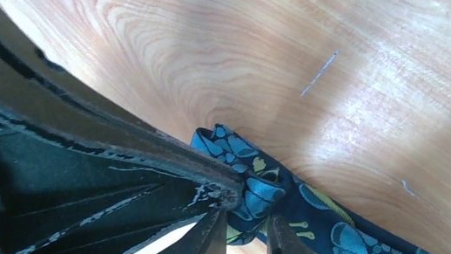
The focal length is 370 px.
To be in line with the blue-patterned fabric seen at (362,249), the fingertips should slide 1.7 inches to the right.
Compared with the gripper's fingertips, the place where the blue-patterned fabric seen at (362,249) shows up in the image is lower.
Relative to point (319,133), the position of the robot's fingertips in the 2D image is lower.
